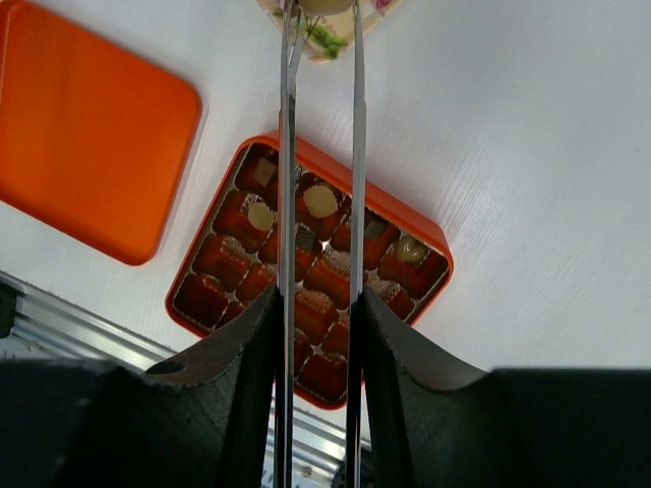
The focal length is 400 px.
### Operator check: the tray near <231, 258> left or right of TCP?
Left

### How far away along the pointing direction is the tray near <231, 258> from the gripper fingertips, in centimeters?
13.6 centimeters

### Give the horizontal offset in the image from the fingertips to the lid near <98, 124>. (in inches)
8.0 inches left

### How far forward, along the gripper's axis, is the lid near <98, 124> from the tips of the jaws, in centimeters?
22.4 centimeters

